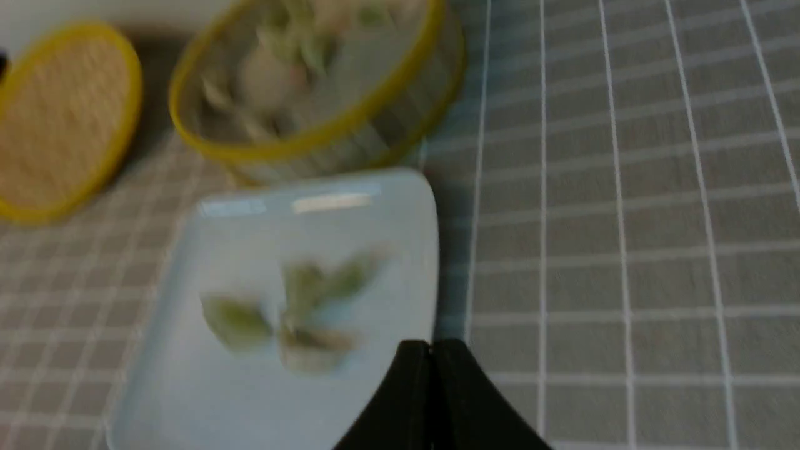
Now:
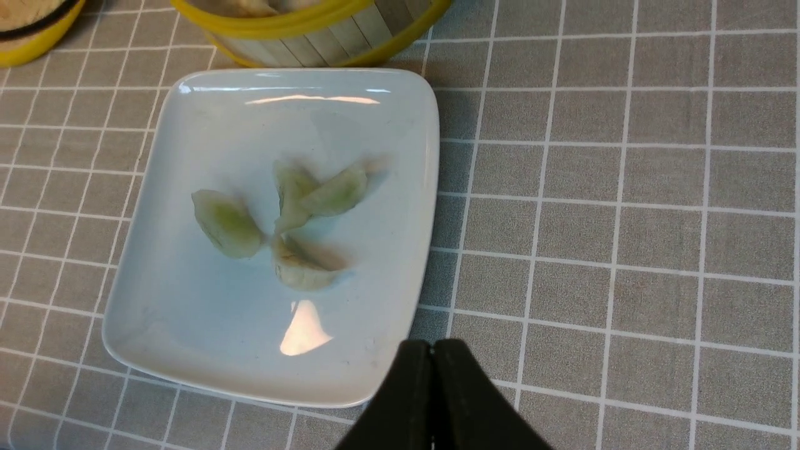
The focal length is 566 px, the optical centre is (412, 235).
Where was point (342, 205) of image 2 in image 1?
[348, 292]
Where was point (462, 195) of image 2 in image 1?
[465, 272]
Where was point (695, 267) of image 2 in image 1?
[711, 305]
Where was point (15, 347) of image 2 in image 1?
out of view
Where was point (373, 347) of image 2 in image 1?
hidden
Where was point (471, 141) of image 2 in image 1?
[470, 226]
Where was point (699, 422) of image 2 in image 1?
out of view
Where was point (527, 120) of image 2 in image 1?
[522, 198]
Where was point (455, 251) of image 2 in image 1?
[462, 321]
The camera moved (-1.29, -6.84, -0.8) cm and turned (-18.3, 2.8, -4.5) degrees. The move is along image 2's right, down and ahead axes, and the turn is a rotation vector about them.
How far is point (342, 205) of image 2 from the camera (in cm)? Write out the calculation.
In image 1: (348, 292)
Lens distortion: small
Corrected for the turn = (348, 292) rotated by (18.3, -2.8, 4.5) degrees = (321, 102)
Shift in y = 102 - 205 = -103 px
Pixels from centre = 102 - 235 = -133 px
Depth = (focal length * move down - pixels from centre * move ahead) / shift = (566 * (-6.84) - (-133) * (-0.8)) / (-103) = (-3871.44 - 106.4) / (-103) = -3977.84 / (-103) = 38.6 cm
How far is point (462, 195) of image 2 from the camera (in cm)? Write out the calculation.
In image 1: (465, 272)
Lens distortion: small
Corrected for the turn = (465, 272) rotated by (18.3, -2.8, 4.5) degrees = (442, 91)
Shift in y = 91 - 195 = -104 px
Pixels from centre = 91 - 235 = -144 px
Depth = (focal length * move down - pixels from centre * move ahead) / shift = (566 * (-6.84) - (-144) * (-0.8)) / (-104) = (-3871.44 - 115.2) / (-104) = -3986.64 / (-104) = 38.3 cm
